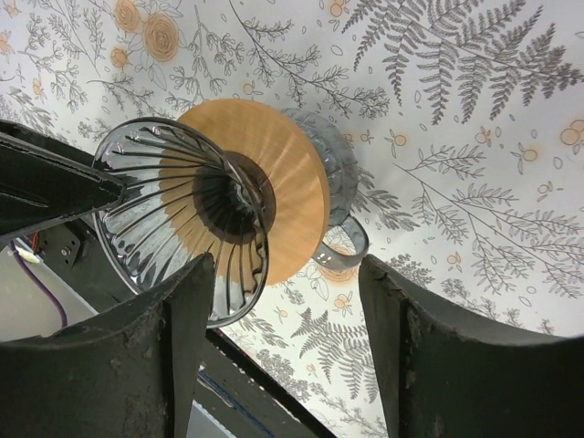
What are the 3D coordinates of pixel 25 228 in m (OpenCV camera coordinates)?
(-0.128, 0.004, 0.170)

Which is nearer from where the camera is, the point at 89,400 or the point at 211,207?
the point at 89,400

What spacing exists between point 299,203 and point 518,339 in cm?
15.2

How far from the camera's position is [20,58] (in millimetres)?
393

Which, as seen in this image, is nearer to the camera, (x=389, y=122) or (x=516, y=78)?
(x=516, y=78)

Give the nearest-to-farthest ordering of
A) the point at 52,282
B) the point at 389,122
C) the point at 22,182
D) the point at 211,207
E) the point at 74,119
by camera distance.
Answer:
the point at 22,182 < the point at 211,207 < the point at 389,122 < the point at 74,119 < the point at 52,282

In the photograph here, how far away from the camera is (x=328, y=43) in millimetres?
269

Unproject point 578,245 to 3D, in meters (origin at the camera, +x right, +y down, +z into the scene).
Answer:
(0.207, 0.018, 0.255)

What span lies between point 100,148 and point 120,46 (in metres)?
0.21

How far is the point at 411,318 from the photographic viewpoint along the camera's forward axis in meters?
0.09

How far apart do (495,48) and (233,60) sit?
19.7 cm

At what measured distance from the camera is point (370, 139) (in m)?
0.28

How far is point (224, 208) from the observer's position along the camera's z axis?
235mm

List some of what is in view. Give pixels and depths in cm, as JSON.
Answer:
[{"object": "small handle", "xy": [342, 239], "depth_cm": 32.5}]

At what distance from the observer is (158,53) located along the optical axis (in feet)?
1.07

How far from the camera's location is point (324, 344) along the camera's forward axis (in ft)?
1.24

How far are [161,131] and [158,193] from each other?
5.6 cm

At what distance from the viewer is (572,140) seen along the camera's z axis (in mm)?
234
